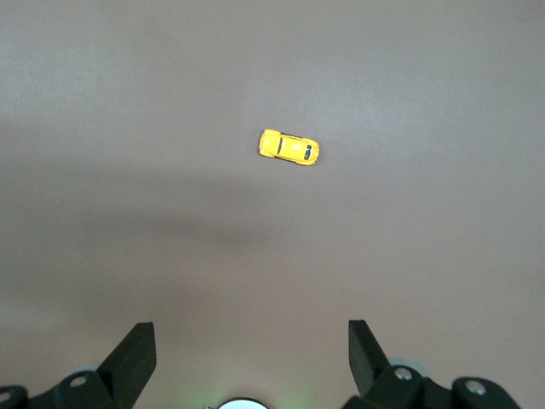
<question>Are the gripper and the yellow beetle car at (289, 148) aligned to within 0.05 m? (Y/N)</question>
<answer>N</answer>
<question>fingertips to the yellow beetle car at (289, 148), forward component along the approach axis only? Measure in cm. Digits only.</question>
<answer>40.3</answer>
